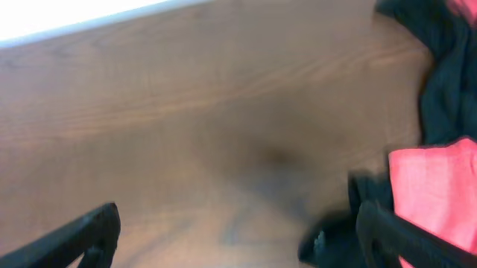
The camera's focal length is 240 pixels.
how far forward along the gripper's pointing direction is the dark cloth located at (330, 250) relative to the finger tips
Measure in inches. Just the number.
5.1
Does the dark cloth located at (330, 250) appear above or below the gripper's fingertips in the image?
Below
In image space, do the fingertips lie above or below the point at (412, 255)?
Above
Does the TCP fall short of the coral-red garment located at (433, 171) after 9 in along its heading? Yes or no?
No
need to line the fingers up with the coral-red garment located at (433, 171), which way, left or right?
right
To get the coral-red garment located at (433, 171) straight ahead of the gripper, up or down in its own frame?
down
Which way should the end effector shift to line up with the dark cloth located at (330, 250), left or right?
right
